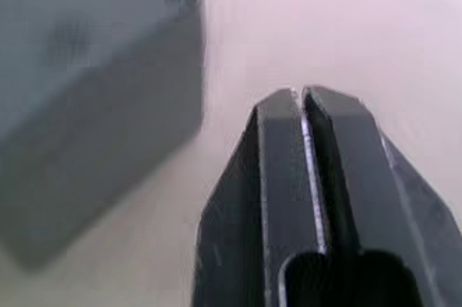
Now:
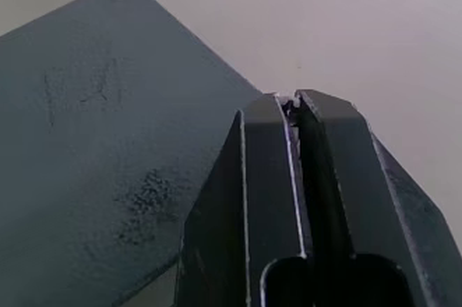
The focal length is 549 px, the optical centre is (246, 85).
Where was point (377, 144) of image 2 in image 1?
on the gripper
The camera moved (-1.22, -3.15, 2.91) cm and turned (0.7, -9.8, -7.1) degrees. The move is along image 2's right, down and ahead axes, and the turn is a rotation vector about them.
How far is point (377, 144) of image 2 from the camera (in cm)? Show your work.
In image 1: it moves with the camera, so can't triangulate
Estimated depth ≈ 7.5 cm
